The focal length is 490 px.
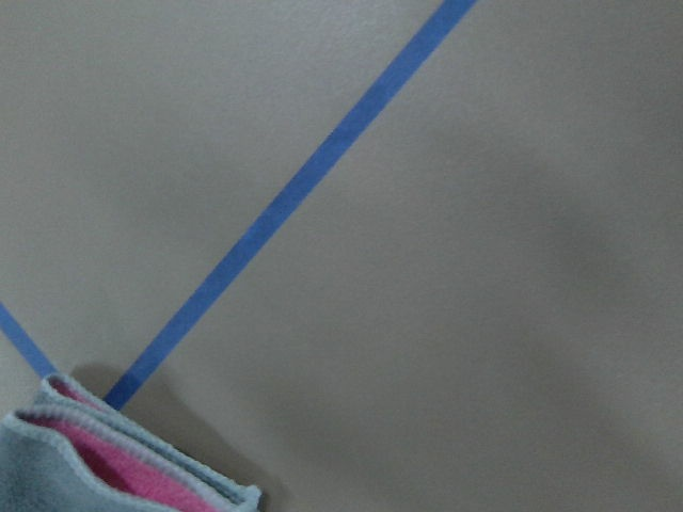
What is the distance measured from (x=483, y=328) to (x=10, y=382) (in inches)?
9.26

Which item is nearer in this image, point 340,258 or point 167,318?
point 340,258

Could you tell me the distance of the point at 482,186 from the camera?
188mm

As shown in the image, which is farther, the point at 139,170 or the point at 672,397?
the point at 139,170

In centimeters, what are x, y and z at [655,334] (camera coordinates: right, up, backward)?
(10.9, -2.8, -17.1)

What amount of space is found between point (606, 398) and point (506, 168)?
91 millimetres

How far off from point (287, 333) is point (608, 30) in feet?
0.554

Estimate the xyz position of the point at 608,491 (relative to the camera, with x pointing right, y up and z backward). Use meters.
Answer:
(0.095, -0.084, -0.174)

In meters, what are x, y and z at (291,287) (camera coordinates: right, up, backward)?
(-0.021, -0.014, -0.209)

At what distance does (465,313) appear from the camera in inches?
7.44

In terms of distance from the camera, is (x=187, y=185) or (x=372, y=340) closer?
(x=372, y=340)

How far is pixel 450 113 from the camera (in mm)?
192

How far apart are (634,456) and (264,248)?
0.525 feet

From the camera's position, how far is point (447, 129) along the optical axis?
193 mm

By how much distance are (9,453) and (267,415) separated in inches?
4.76

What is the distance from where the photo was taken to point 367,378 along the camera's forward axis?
0.199 metres

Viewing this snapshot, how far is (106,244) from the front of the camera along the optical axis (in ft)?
0.774

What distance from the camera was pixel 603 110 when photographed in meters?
0.177

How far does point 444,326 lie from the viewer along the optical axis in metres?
0.191

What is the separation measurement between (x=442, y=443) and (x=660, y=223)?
0.369 feet

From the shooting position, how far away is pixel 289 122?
0.211 metres
